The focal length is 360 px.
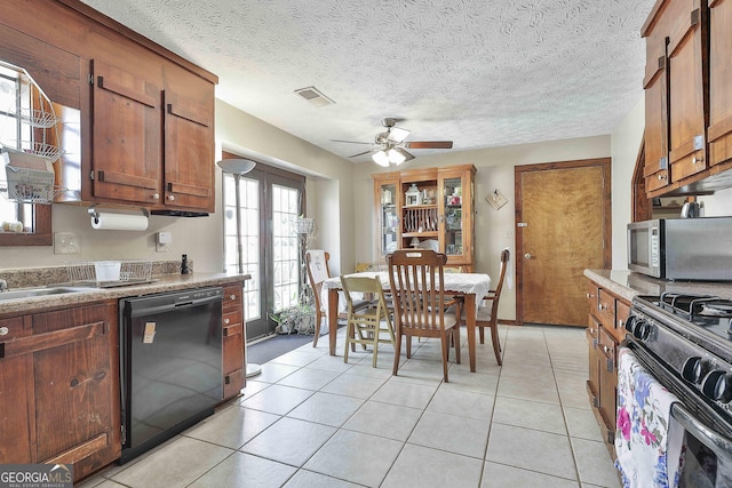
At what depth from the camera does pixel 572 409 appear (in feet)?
7.61

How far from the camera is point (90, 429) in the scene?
1656 mm

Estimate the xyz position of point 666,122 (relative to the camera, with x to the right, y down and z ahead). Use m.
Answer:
(1.47, -0.60, 1.76)

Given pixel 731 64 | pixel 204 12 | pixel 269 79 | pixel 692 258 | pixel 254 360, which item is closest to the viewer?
pixel 731 64

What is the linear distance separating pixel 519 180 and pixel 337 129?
253cm

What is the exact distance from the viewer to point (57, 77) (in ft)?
6.05

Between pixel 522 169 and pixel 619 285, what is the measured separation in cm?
348

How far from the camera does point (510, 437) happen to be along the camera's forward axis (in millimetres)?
2010

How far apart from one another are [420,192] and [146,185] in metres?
3.57

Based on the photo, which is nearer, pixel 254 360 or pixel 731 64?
pixel 731 64

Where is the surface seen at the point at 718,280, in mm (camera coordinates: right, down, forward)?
(1629, 169, 1651)

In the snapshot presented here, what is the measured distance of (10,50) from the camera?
5.47 ft

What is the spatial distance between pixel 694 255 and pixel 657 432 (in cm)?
117

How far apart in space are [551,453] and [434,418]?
653mm

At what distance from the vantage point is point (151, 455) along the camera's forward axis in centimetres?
188

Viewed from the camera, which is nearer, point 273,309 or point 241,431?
point 241,431

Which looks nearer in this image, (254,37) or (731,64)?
(731,64)

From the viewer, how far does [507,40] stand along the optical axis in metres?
2.30

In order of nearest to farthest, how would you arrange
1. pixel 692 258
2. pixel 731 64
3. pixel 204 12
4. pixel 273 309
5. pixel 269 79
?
pixel 731 64
pixel 692 258
pixel 204 12
pixel 269 79
pixel 273 309

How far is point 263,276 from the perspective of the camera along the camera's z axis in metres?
4.27

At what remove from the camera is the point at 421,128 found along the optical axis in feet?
13.3

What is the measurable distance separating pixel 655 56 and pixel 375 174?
3.69m

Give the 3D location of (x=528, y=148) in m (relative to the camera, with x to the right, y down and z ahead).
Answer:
(2.17, -1.28, 4.76)
